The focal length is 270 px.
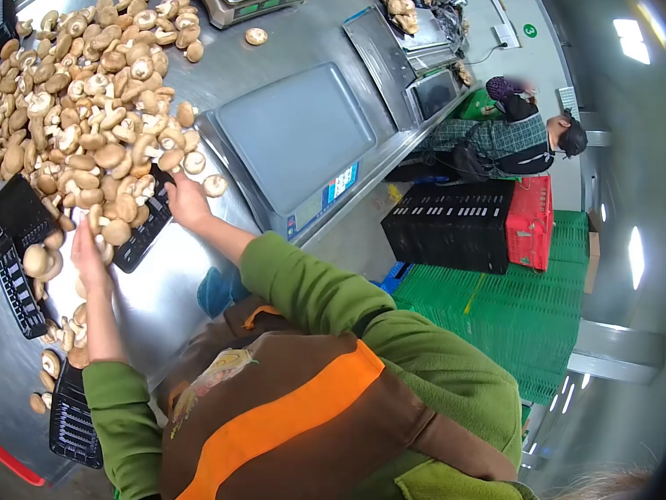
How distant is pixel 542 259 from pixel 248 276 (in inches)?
65.93

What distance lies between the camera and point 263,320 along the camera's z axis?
1.380 ft

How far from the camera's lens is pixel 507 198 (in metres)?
1.46

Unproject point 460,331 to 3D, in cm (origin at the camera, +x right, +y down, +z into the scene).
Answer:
(82.2, 51.1, 153.5)

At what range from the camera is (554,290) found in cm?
126.4

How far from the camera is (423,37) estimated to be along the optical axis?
27.42 inches

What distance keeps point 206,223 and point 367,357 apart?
328mm

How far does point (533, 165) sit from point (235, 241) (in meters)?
1.34

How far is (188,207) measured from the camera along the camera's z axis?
1.309ft

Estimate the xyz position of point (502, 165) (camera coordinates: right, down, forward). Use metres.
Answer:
(0.845, -0.405, 1.092)

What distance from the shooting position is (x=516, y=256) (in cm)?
147.6

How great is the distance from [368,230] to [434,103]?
973mm

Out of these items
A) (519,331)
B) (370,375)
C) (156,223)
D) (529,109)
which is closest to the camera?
(370,375)

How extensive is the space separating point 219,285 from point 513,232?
5.144 feet

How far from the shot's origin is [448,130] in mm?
1236

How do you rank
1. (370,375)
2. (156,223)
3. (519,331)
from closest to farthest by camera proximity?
(370,375) < (156,223) < (519,331)

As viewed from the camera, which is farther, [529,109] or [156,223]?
[529,109]

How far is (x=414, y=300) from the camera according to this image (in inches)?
69.07

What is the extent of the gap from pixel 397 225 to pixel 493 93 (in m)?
1.13

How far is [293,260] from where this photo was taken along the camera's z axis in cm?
36.8

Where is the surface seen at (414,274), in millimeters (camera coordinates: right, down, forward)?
(606, 185, 1950)

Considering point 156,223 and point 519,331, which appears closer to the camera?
point 156,223
